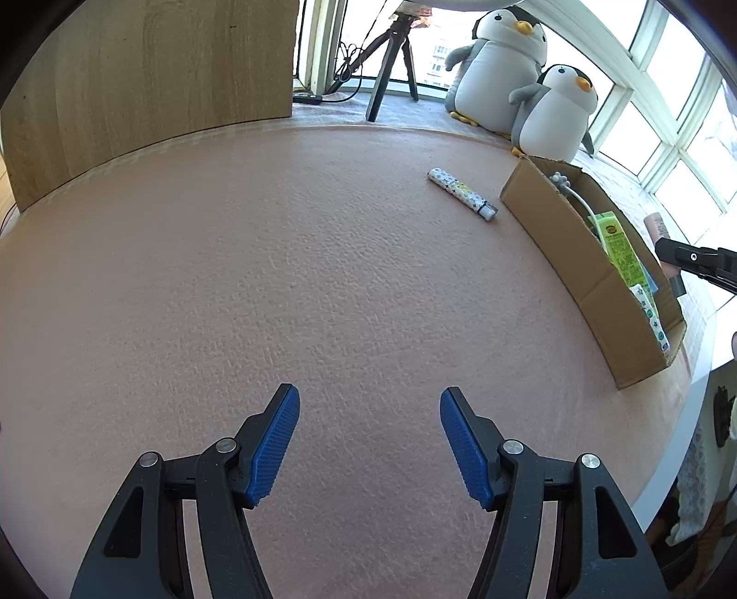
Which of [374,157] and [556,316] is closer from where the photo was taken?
[556,316]

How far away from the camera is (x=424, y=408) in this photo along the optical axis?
0.158 metres

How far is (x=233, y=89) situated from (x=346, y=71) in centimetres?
19.1

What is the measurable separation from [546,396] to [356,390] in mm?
141

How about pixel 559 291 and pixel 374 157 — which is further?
pixel 374 157

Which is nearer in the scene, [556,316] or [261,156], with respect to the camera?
[556,316]

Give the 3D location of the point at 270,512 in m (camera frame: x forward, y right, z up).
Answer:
(0.115, -0.052, -0.103)

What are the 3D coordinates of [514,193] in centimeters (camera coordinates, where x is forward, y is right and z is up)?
(26.2, 15.8, 13.3)

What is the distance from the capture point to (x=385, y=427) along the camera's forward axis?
0.150m

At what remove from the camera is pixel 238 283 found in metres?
0.178

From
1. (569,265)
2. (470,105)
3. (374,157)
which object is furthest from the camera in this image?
(470,105)

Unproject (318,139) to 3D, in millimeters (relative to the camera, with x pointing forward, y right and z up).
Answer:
(288, -62, 209)

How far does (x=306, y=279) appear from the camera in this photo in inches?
7.40

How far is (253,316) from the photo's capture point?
0.168 m

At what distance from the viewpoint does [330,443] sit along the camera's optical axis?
0.460ft

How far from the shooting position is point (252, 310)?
170 mm

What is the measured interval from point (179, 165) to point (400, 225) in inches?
10.25

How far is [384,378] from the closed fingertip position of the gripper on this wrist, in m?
0.035

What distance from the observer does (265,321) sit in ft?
0.552

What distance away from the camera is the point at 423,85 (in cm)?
44.8

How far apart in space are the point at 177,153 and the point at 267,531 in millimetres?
391

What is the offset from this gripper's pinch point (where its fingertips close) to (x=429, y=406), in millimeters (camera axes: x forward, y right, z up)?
(29, 36, -19)

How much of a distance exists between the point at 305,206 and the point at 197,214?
97 millimetres

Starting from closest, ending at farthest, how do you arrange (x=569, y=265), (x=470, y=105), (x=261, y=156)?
1. (x=569, y=265)
2. (x=261, y=156)
3. (x=470, y=105)

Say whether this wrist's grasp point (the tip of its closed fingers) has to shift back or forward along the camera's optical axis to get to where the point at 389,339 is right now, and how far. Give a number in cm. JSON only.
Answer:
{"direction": "forward", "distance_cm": 4.6}

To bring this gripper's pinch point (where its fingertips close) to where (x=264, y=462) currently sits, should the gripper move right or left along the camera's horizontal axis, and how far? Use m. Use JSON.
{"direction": "left", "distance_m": 0.031}

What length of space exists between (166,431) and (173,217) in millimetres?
181
